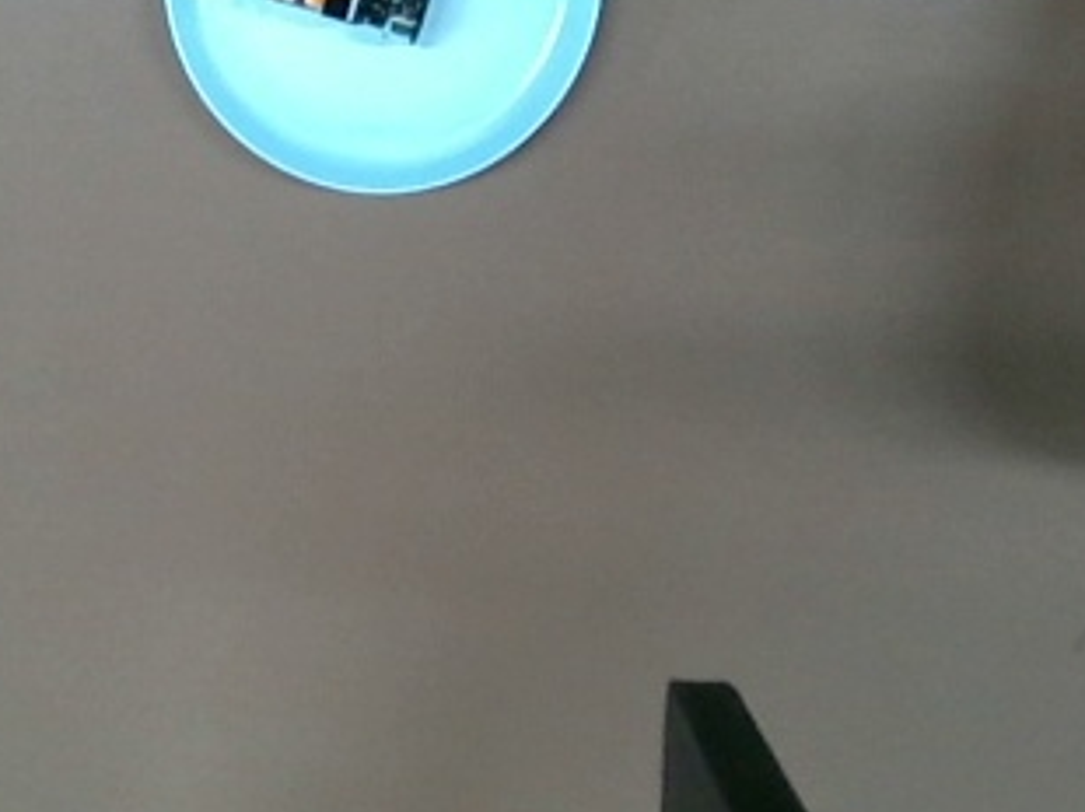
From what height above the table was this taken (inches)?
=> 23.7
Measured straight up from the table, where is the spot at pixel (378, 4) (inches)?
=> 1.2
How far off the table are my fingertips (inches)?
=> 17.8
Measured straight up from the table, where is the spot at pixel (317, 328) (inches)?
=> 0.0
